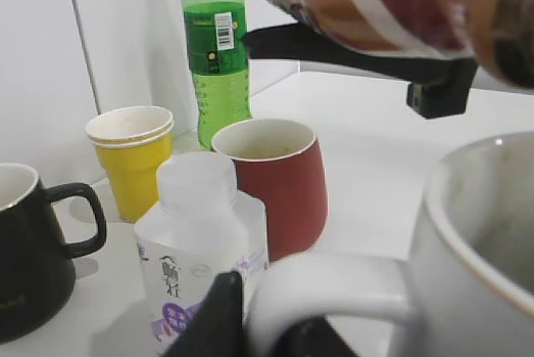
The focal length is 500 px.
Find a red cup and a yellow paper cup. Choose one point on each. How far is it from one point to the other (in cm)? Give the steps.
Red cup: at (276, 163), depth ~ 33.2 cm
Yellow paper cup: at (133, 137), depth ~ 39.3 cm
Difference in the image plane ~ 11.0 cm
Depth difference = 39.3 - 33.2 = 6.1 cm
Straight-line distance = sqrt(difference in the image plane**2 + depth difference**2) = sqrt(11.0**2 + 6.1**2) = 12.6 cm
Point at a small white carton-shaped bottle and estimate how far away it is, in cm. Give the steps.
Position in the image: (202, 231)
Edge pixels: (140, 258), (265, 237)
Apparent size = sqrt((265 - 140)**2 + (258 - 237)**2) = 127 px
Real size ~ 6.4 cm
Distance = focal length * real size / apparent size = 500 * 6.4 / 127 = 25.2 cm
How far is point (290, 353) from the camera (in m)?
0.08
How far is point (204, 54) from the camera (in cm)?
48.2
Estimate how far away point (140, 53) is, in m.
0.53
